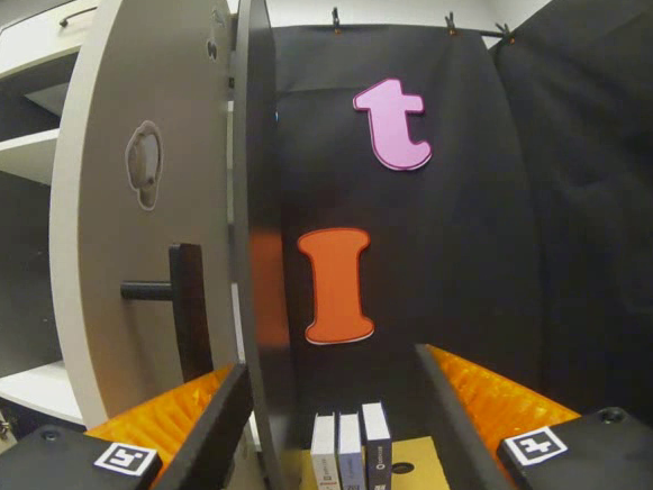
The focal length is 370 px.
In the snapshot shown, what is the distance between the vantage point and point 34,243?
0.570m

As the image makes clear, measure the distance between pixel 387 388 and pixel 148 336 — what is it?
0.748m

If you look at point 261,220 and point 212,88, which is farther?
point 261,220

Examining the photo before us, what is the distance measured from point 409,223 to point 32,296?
867mm

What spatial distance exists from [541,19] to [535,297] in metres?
0.908

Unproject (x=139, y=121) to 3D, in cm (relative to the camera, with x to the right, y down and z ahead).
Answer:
(-10.5, -7.6, 17.0)

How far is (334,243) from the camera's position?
808 millimetres

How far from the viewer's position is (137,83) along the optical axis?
0.162m

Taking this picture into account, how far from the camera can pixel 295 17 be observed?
3.949 ft

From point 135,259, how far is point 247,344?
0.212m

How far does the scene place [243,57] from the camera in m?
0.355

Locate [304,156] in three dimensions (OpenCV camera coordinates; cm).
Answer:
(-5.3, -23.5, 82.0)

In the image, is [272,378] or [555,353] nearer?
[272,378]

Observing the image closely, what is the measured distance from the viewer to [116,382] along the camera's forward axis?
131mm

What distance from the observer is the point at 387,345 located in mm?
801

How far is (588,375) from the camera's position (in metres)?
0.667

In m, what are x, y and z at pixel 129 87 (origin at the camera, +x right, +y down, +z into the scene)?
(-0.106, -0.093, 0.154)

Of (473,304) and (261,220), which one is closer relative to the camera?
(261,220)

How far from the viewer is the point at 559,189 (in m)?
0.774

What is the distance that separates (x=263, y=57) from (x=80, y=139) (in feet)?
1.559

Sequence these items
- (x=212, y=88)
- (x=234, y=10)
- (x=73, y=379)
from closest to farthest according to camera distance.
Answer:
1. (x=73, y=379)
2. (x=212, y=88)
3. (x=234, y=10)

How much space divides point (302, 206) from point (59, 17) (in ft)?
2.254

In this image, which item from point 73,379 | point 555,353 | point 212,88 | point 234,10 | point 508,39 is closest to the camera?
point 73,379
